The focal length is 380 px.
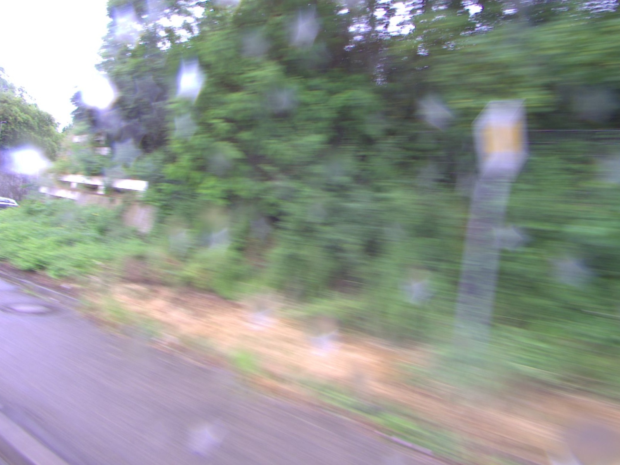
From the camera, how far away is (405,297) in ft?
15.2

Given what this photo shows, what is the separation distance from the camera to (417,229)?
5.30 metres

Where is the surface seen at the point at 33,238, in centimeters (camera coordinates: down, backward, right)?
(13, -919, -680)

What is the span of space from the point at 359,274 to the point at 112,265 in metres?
4.61

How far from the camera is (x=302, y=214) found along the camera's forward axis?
614 centimetres

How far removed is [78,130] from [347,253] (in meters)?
14.5

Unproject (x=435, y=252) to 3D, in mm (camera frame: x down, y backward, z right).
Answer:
(269, -5266, 1711)

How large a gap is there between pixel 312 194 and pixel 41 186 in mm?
13060

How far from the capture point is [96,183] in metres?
12.2

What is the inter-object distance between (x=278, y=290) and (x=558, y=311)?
12.1 feet

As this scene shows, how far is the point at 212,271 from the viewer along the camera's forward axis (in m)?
6.21

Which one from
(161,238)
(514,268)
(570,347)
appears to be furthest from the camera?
(161,238)

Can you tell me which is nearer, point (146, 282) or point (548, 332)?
point (548, 332)

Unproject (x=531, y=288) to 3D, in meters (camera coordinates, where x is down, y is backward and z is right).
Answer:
(0.67, -4.79, 2.73)

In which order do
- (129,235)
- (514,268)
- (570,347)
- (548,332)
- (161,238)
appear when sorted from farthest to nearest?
1. (129,235)
2. (161,238)
3. (514,268)
4. (548,332)
5. (570,347)

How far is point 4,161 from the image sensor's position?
37031 mm

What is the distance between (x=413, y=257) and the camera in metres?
5.06

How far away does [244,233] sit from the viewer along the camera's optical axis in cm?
760

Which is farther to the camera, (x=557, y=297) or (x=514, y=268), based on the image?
(x=514, y=268)

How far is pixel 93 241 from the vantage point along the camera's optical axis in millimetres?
8549

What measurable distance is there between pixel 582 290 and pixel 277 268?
12.9 feet

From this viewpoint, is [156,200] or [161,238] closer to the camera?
[161,238]

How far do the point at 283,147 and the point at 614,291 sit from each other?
514cm
